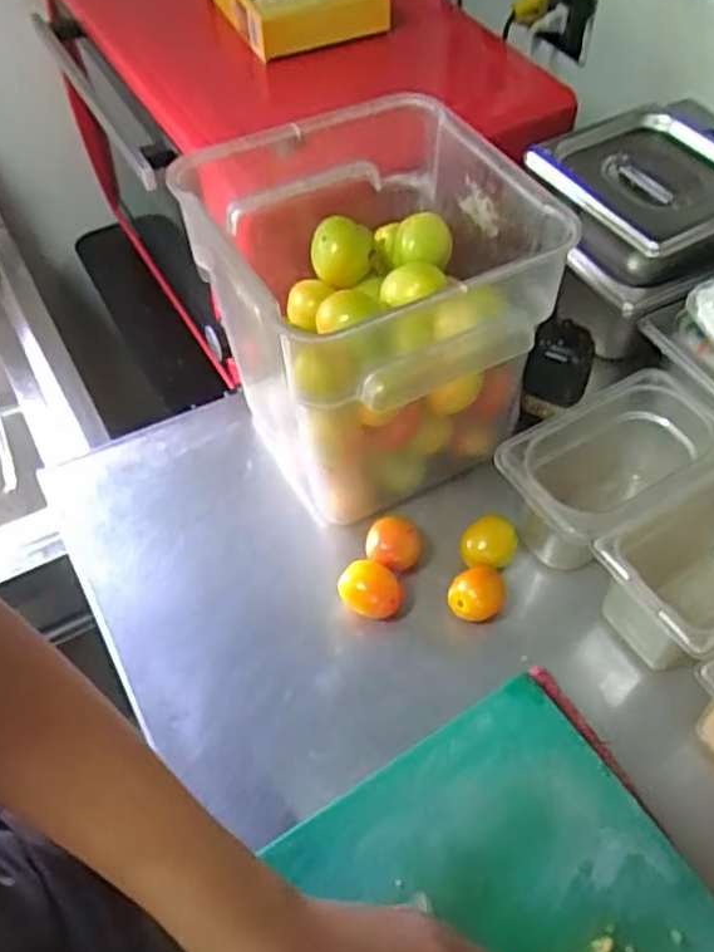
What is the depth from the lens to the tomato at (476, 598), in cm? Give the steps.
Opposite edges: (446, 594), (506, 594)
True span across the line of sight ≈ 4.6 cm
Apparent span = 506 - 446 = 60 px
Focal length ≈ 750 px
Distance from the camera = focal length * true span / apparent span = 750 * 4.6 / 60 = 57.5 cm
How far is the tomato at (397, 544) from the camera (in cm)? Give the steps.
Opposite edges: (368, 530), (420, 556)
True span across the line of sight ≈ 4.7 cm
Apparent span = sqrt((420 - 368)^2 + (556 - 530)^2) = 58 px
Distance from the camera = focal length * true span / apparent span = 750 * 4.7 / 58 = 60.8 cm
